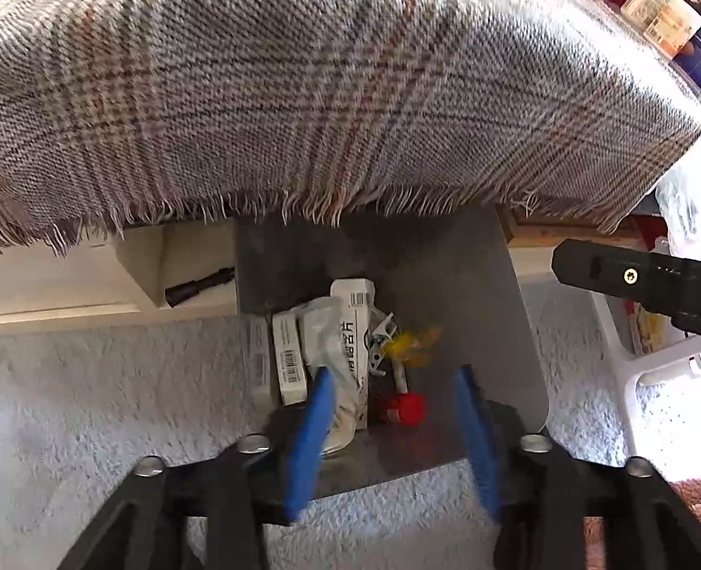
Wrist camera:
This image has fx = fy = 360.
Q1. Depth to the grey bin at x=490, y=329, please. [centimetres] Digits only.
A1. 26.3

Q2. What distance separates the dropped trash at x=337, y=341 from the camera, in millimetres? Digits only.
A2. 369

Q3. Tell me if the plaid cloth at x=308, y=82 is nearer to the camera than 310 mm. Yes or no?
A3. yes

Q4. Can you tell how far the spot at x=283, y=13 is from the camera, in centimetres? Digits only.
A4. 9.9

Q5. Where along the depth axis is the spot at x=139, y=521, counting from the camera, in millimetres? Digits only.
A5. 51

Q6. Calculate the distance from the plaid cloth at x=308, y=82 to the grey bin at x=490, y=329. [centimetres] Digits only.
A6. 21.8

